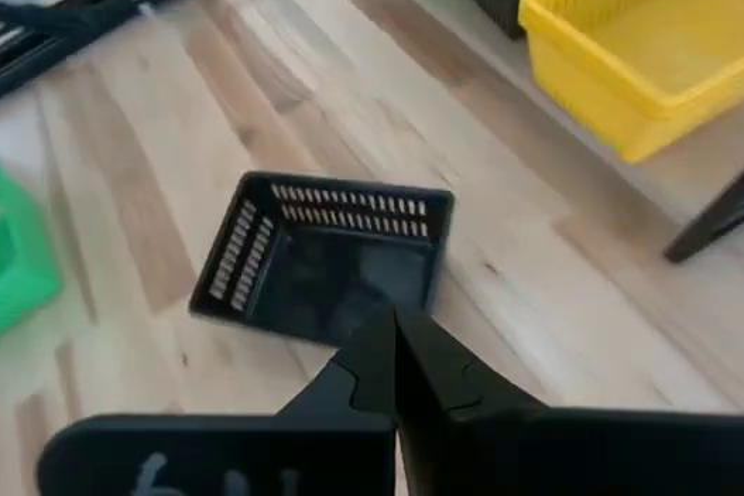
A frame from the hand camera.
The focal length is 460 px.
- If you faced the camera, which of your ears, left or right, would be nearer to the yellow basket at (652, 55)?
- Left
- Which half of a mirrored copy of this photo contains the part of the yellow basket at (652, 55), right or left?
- Left
